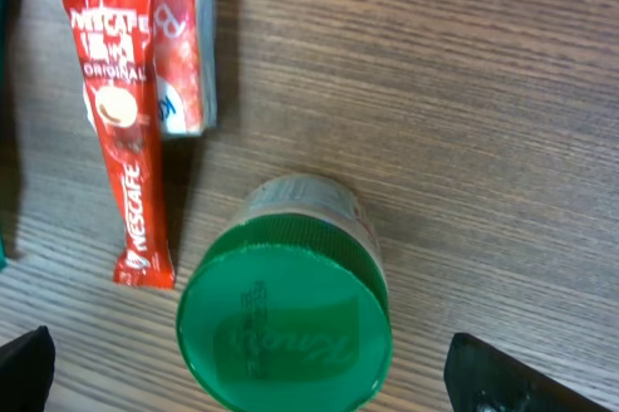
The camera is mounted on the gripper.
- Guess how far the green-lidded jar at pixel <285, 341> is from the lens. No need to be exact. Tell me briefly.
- Its depth is about 5 inches.
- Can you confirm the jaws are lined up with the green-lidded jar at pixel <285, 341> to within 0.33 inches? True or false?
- false
